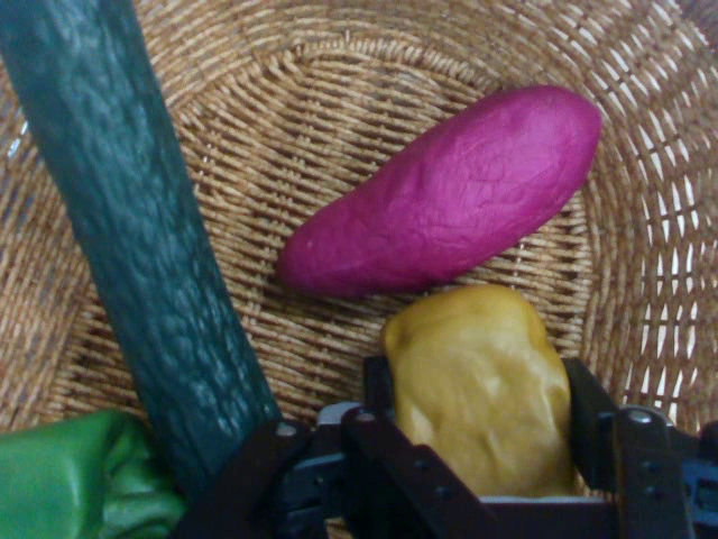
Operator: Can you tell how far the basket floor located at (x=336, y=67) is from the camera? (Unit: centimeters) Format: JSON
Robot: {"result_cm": 26.6}
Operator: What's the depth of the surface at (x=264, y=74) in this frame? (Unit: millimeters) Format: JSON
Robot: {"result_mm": 266}
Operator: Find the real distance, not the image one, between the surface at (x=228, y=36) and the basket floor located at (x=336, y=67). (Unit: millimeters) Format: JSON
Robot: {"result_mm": 42}
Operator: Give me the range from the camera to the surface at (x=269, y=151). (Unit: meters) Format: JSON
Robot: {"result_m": 0.262}
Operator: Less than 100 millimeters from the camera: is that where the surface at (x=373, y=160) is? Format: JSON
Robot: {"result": false}
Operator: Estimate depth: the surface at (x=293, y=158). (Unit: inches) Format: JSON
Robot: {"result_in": 10.3}
